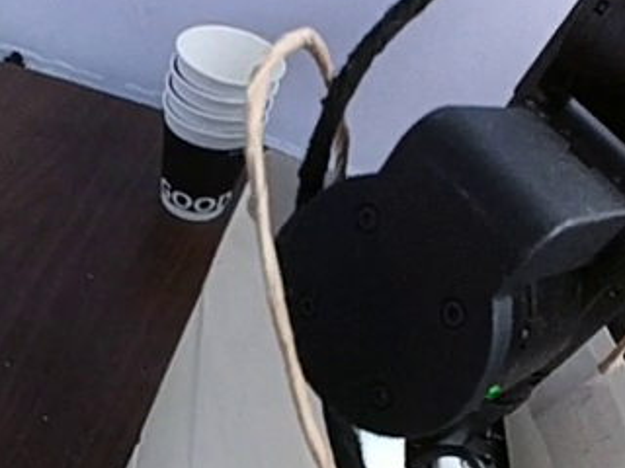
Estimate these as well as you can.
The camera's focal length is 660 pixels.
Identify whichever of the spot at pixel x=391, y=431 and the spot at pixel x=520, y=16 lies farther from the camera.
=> spot at pixel x=520, y=16
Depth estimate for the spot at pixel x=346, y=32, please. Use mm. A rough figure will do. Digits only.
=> 671
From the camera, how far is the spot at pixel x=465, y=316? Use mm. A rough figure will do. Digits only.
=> 122
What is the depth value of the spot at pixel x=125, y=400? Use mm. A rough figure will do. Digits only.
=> 444
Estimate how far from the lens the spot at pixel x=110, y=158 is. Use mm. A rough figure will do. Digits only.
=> 619
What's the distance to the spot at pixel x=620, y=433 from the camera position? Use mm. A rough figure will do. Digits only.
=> 222
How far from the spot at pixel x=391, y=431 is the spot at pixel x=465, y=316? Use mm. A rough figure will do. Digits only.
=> 34
